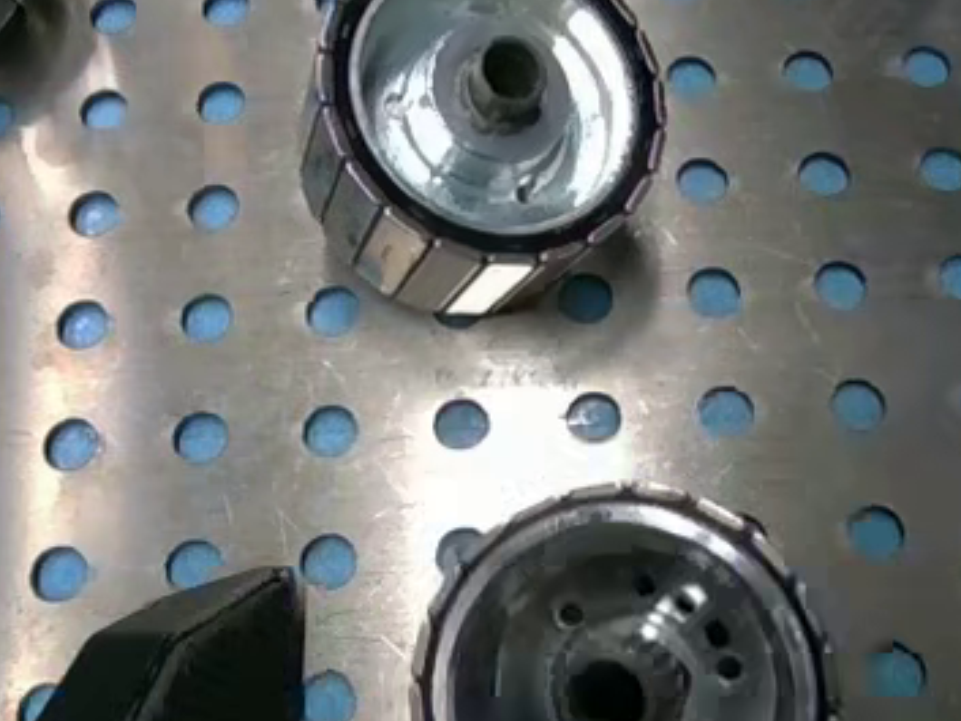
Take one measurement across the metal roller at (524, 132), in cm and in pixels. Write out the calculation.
True size ≈ 3.6 cm
Opposite edges: (313, 86), (656, 162)
Apparent size = √((656 - 313)² + (162 - 86)²) = 351 px
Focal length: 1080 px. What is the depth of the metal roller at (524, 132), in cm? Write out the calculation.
Distance = focal length × true size / apparent size = 1080 × 3.6 / 351 = 11.1 cm
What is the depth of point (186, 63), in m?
0.13
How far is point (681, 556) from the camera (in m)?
0.09
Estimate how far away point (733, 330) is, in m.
0.12
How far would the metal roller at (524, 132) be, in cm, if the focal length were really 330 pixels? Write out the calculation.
Distance = focal length × true size / apparent size = 330 × 3.6 / 351 = 3.4 cm
